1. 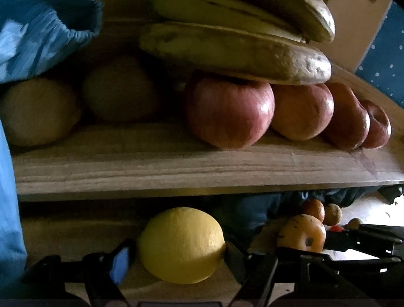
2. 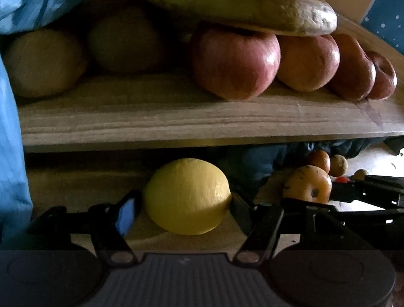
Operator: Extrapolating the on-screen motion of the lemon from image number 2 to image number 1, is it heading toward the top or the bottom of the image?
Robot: the bottom
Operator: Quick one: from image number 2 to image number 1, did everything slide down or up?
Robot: down
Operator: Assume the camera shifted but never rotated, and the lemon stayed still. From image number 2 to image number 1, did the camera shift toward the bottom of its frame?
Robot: no
